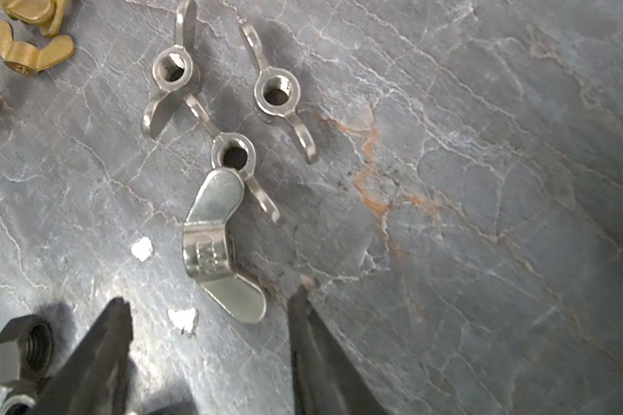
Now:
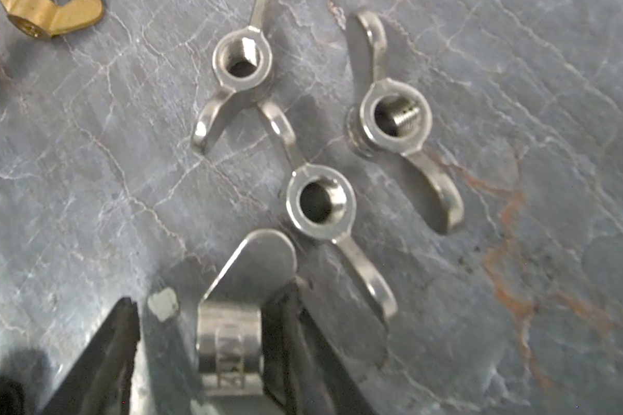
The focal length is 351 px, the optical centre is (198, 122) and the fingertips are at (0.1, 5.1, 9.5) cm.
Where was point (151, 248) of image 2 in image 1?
[130, 212]
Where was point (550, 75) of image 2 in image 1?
[390, 46]
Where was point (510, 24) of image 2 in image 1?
[362, 13]
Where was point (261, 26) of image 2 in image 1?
[183, 43]
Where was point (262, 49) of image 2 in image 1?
[186, 59]
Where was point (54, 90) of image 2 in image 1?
[46, 111]
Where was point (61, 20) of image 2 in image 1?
[44, 59]
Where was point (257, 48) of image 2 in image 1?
[182, 59]
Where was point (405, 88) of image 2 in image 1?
[282, 71]
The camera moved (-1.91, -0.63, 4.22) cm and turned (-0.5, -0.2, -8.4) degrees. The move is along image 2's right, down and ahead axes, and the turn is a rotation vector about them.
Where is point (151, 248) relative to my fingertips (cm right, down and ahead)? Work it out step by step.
In image 1: (130, 212)
Lens distortion: small
Without the rotation = (130, 212) rotated by (0.5, 0.2, 8.4) degrees = (119, 198)
Disparity in y = 198 - 248 = -50 px
Pixels from centre = 198 - 122 = 76 px
Depth = (focal length * move down - pixels from centre * move ahead) / disparity = (351 * (-0.63) - 76 * 4.22) / (-50) = (-221.13 - 320.72) / (-50) = -541.85 / (-50) = 10.8 cm
Right of the camera ~ -1.4 cm
Down from the camera ~ 3.6 cm
From the fingertips = (right, down, depth) - fingertips = (-1.4, 3.6, 10.8) - (0.1, 5.1, 9.5) = (-1.5, -1.5, 1.3) cm
Is that point where the fingertips would close? no
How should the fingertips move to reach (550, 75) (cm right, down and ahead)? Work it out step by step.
In image 1: (390, 46)
Lens distortion: small
Without the rotation = (390, 46) rotated by (0.5, 0.2, 8.4) degrees = (401, 72)
Disparity in x = 401 - 550 = -149 px
Pixels from centre = 401 - 198 = 203 px
Depth = (focal length * move right - pixels from centre * move ahead) / disparity = (351 * (-1.91) - 203 * 4.22) / (-149) = (-670.41 - 856.66) / (-149) = -1527.07 / (-149) = 10.2 cm
Right of the camera = (x - centre x) * depth / focal length = (550 - 198) * 10.2 / 351 = 10.2 cm
Down from the camera = (y - centre y) * depth / focal length = (75 - 122) * 10.2 / 351 = -1.4 cm
From the fingertips = (right, down, depth) - fingertips = (10.2, -1.4, 10.2) - (0.1, 5.1, 9.5) = (10.1, -6.5, 0.7) cm
Is that point where the fingertips would close? no
